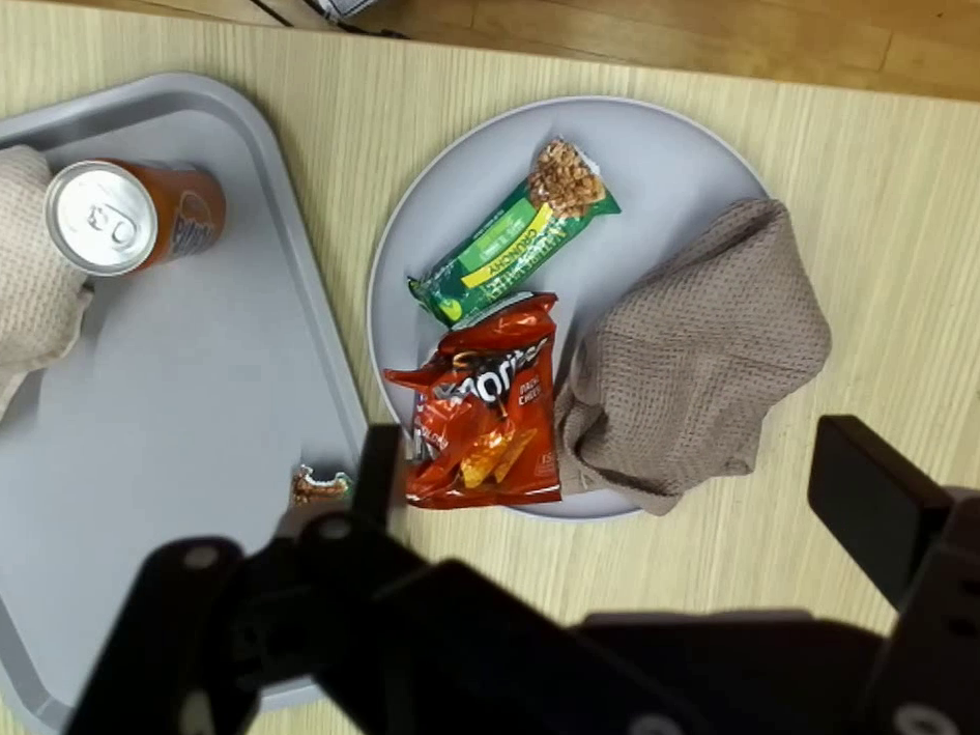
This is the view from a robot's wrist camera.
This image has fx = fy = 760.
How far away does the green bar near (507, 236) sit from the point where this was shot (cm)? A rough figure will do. 44 cm
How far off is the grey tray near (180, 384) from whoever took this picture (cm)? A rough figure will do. 49 cm
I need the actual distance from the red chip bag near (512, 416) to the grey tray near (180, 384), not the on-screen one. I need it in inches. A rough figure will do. 9 in
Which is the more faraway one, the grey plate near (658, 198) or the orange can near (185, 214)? the grey plate
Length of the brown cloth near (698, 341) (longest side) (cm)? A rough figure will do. 20 cm
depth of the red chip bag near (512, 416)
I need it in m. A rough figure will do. 0.43 m
